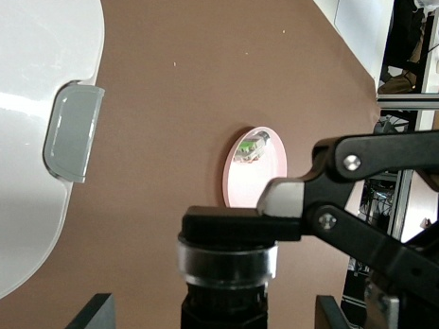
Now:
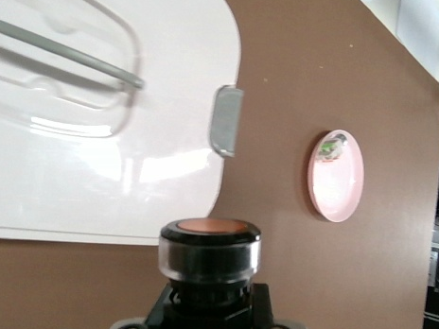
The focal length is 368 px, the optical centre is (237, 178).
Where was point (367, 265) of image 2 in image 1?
[285, 268]
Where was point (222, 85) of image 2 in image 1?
[70, 80]
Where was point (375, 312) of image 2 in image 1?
[289, 315]
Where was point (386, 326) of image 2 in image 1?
[300, 327]
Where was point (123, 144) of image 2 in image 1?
out of view
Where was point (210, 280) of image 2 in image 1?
moved
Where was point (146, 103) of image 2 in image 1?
out of view
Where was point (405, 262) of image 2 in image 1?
[324, 261]
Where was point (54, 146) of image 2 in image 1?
out of view
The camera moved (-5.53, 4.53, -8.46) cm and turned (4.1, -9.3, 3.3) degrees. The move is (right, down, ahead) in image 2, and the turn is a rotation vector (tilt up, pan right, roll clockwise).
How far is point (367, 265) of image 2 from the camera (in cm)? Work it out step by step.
Match in image 1: (285, 268)
Lens distortion: small
Without the rotation = (285, 268) rotated by (-4.1, 9.3, -3.3) degrees = (356, 296)
Disparity in y = 296 − 265 = 31 px
Pixels from centre = 296 − 178 = 118 px
Depth = (focal length × move down − pixels from centre × move ahead) ÷ disparity = (368 × 4.53 − 118 × (-8.46)) ÷ 31 = (1667.04 − (-998.28)) ÷ 31 = 2665.32 ÷ 31 = 86.0 cm
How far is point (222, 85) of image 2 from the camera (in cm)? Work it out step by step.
Match in image 1: (70, 80)
Lens distortion: small
Without the rotation = (70, 80) rotated by (-4.1, 9.3, -3.3) degrees = (135, 120)
Disparity in x = 135 − 222 = -87 px
Pixels from centre = 135 − 237 = -102 px
Depth = (focal length × move right − pixels from centre × move ahead) ÷ disparity = (368 × (-5.53) − (-102) × (-8.46)) ÷ (-87) = (-2035.04 − 862.92) ÷ (-87) = -2897.96 ÷ (-87) = 33.3 cm
